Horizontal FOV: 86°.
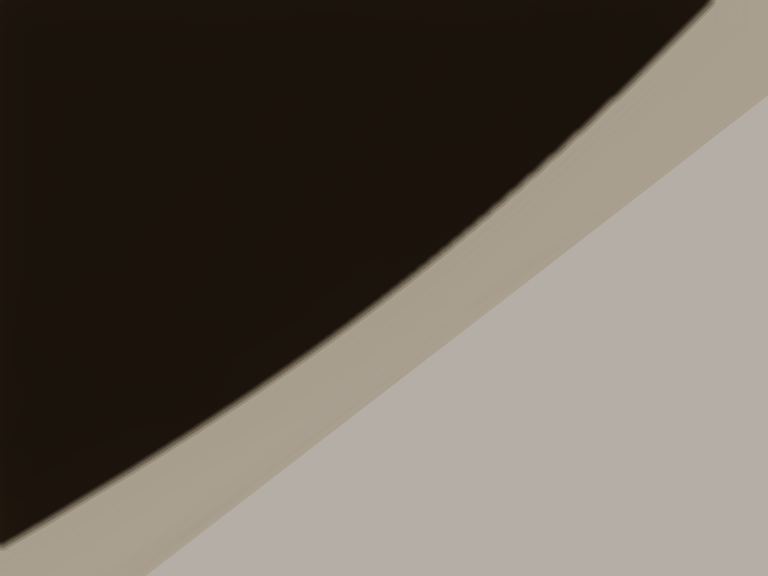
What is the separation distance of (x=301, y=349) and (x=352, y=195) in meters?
0.218

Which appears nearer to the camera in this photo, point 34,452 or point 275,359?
point 34,452

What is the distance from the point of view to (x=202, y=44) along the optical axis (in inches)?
3.15

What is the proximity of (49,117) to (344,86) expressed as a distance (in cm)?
7.0

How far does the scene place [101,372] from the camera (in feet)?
0.537

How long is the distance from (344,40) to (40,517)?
0.354 metres

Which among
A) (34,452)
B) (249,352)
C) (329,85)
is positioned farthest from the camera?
(249,352)

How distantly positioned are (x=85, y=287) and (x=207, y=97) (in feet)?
0.219

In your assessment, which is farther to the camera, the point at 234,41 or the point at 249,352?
the point at 249,352

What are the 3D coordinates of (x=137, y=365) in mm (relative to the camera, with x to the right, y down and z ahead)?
(-107, 34, 179)

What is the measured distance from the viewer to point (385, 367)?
7.5 cm

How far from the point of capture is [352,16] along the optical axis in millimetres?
98

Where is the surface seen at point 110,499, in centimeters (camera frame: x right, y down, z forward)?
(-1.2, 0.9, 1.8)

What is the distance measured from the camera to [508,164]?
0.295 metres

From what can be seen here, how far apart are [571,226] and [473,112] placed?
121 millimetres

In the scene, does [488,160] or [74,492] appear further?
[74,492]

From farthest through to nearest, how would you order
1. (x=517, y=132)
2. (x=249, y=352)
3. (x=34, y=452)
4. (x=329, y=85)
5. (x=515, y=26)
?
(x=249, y=352) → (x=517, y=132) → (x=34, y=452) → (x=515, y=26) → (x=329, y=85)

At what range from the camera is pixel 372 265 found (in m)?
0.286

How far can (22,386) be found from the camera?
13.7 centimetres

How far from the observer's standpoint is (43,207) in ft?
0.286

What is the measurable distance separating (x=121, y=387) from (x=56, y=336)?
2.79 inches

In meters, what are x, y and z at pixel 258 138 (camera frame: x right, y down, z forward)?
(-0.034, -0.040, 0.111)

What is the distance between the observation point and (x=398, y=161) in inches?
6.99
